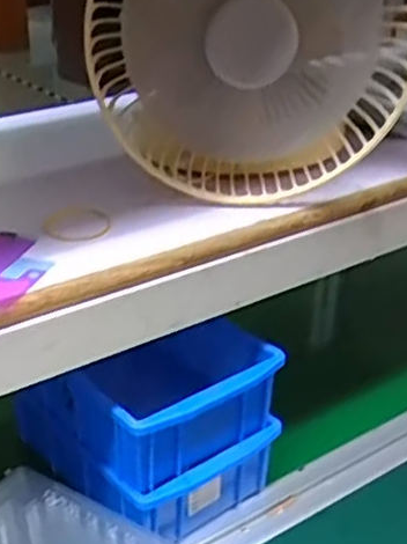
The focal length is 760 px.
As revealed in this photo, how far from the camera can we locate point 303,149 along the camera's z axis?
1.741 ft

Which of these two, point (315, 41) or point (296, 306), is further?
point (296, 306)

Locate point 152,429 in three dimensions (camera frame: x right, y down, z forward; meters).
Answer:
(-0.032, 0.097, 0.466)

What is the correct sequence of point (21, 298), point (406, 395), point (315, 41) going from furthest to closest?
point (406, 395), point (315, 41), point (21, 298)

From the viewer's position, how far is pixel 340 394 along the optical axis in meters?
1.10

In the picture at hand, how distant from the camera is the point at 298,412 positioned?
1146 mm

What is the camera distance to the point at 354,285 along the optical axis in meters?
1.02

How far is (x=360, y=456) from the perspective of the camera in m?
0.65

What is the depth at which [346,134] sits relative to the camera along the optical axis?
1.675 feet

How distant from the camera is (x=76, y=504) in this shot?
18.46 inches

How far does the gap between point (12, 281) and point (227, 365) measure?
0.21 metres

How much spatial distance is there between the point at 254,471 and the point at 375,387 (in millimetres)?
522

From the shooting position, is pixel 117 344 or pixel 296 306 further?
pixel 296 306

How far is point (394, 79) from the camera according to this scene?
479 mm

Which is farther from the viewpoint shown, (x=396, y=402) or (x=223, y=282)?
(x=396, y=402)

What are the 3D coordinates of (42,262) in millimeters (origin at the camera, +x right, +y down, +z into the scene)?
(-90, -5, 421)

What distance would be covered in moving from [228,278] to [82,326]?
107 mm

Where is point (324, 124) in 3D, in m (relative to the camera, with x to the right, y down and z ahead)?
(0.081, -0.099, 0.523)

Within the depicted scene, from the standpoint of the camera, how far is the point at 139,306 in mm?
443

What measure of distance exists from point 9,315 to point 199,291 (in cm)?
13.2

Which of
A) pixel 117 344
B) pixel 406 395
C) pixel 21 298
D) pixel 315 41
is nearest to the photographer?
pixel 21 298

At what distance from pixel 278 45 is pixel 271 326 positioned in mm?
714

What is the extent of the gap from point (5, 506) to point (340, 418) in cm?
71.9
